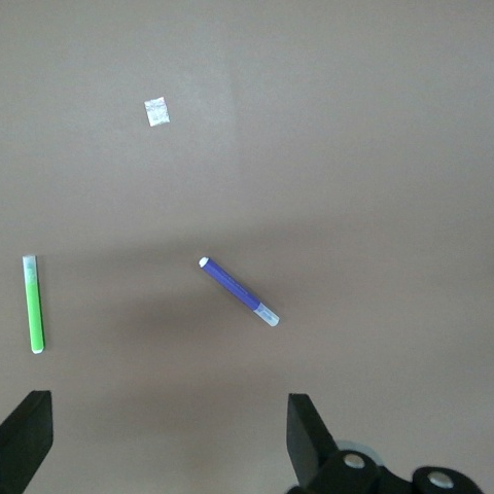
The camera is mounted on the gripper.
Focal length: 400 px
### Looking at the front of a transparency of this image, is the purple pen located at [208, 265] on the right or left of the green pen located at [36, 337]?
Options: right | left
right

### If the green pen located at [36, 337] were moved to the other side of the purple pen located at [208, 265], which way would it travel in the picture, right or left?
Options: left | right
right

